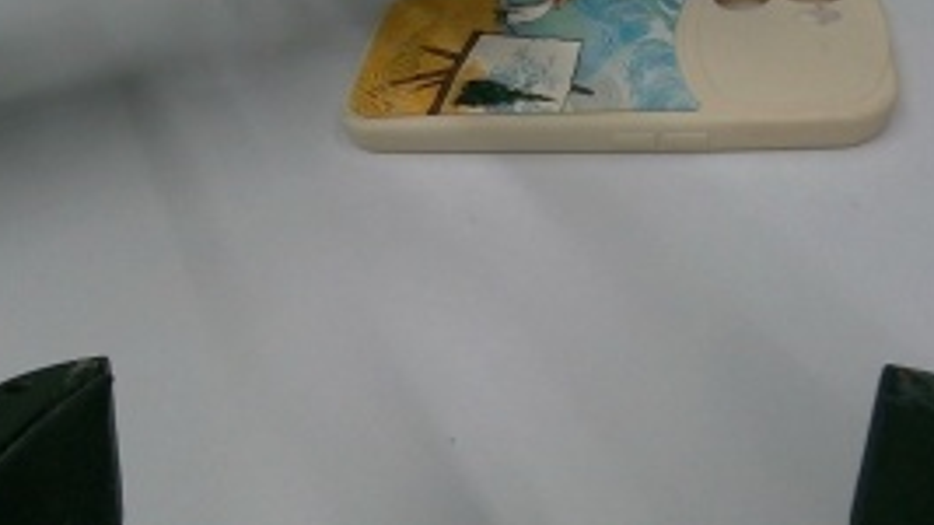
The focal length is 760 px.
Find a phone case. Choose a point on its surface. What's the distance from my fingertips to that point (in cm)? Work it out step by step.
Where the fingertips would meet: at (468, 369), depth: about 11.2 cm
Phone case: at (732, 57), depth: about 23.1 cm
Forward = object depth - fingertip depth = 23.1 - 11.2 = 11.9 cm
Right of the fingertips: about 9.0 cm
Down from the fingertips: about -8.8 cm
Distance = sqrt(forward^2 + right^2 + down^2) = sqrt(11.9^2 + 9.0^2 + (-8.8)^2) = 17.3 cm
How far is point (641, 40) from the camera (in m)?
0.244
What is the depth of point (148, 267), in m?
0.251
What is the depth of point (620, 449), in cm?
17.8
